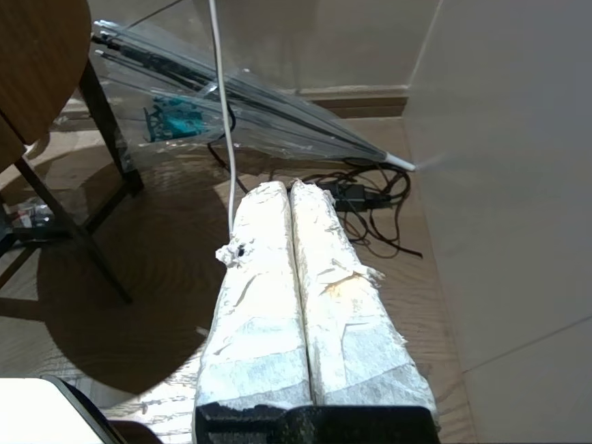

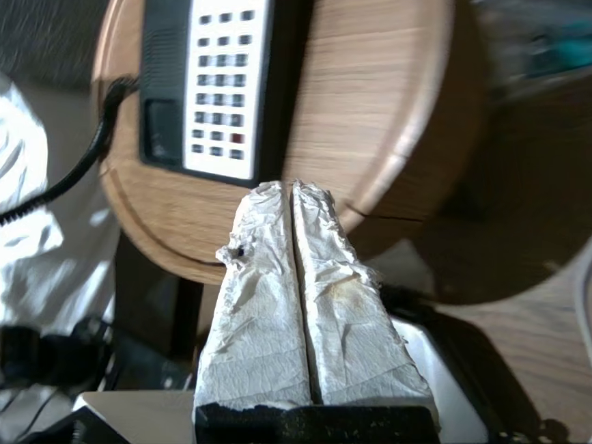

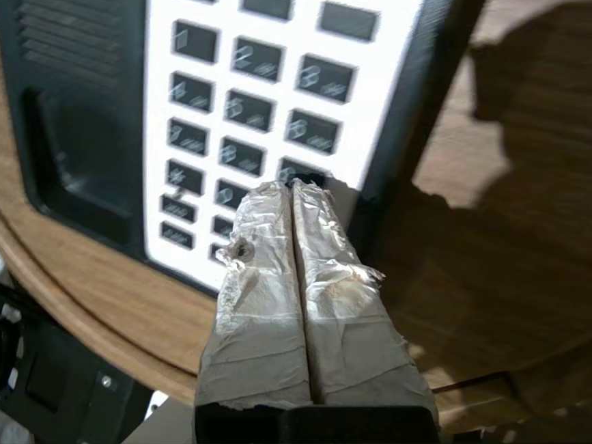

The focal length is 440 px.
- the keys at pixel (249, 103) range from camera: 5.2in
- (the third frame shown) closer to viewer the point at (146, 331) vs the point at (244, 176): the point at (244, 176)
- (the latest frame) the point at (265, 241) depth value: 4.0in
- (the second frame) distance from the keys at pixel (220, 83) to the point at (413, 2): 5.9in
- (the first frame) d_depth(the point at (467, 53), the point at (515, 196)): 4.2in
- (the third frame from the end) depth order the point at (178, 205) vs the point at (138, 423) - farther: the point at (178, 205)
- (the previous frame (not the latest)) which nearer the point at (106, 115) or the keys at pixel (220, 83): the keys at pixel (220, 83)
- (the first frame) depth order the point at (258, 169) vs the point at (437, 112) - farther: the point at (258, 169)
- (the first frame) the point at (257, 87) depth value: 30.1in
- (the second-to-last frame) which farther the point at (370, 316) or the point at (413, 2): the point at (413, 2)
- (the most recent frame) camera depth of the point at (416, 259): 6.7in
